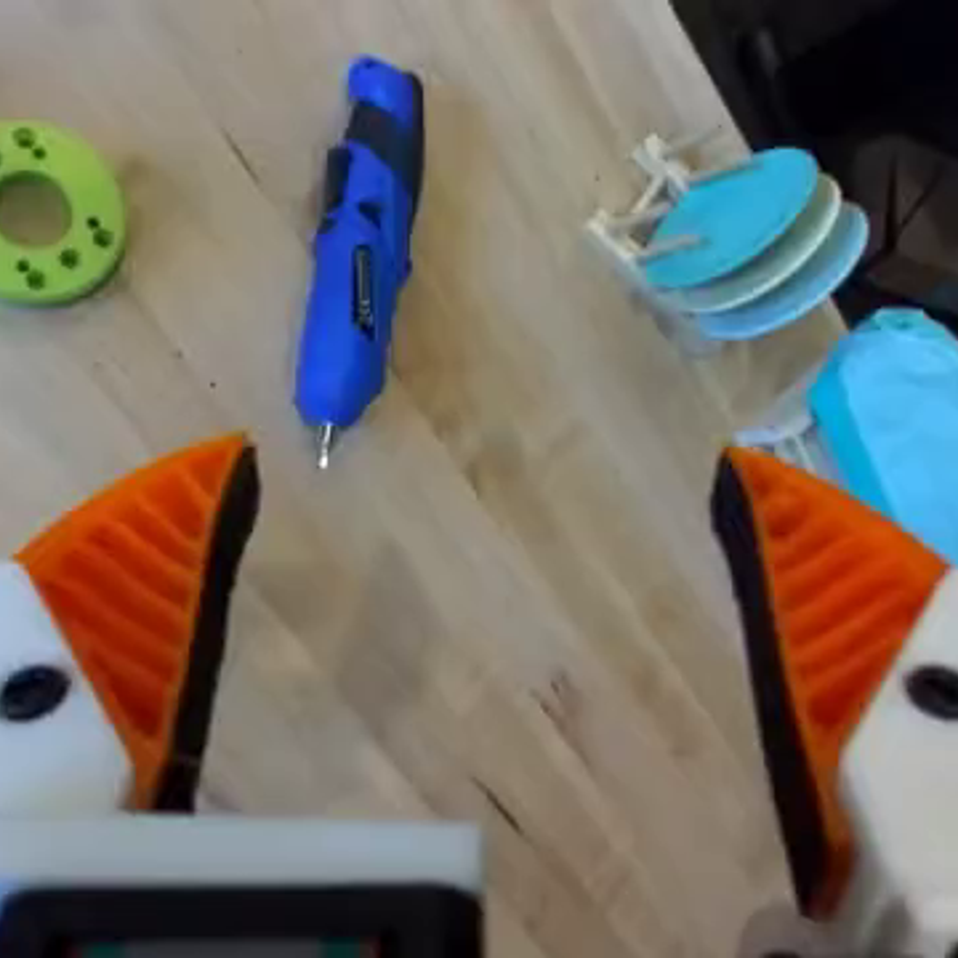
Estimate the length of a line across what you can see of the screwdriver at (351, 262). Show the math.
Physical span ~ 5.1 cm
Edge pixels: (313, 257), (408, 270)
Span in the image = sqrt((408 - 313)**2 + (270 - 257)**2) = 96 px
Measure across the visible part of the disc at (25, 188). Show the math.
Physical span ~ 8.8 cm
Edge pixels: (25, 121), (25, 302)
Span in the image = 302 - 121 = 181 px
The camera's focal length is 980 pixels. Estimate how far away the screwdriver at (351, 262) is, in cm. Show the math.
Depth = focal length * physical span / span in the image = 980 * 5.1 / 96 = 52.1 cm
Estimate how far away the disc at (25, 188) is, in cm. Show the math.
Depth = focal length * physical span / span in the image = 980 * 8.8 / 181 = 47.6 cm
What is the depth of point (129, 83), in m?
0.507
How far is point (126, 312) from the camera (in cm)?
50.4
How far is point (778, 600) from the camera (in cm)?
17.2
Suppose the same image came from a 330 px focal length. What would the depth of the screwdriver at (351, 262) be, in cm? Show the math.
Depth = focal length * physical span / span in the image = 330 * 5.1 / 96 = 17.5 cm
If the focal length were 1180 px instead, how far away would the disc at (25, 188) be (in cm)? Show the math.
Depth = focal length * physical span / span in the image = 1180 * 8.8 / 181 = 57.4 cm
